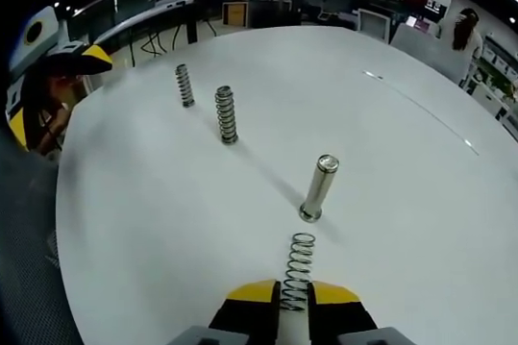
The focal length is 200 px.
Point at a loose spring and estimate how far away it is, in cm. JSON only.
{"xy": [301, 265], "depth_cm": 13.4}
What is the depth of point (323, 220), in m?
0.156
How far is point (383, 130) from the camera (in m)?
0.236
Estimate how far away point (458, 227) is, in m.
0.164
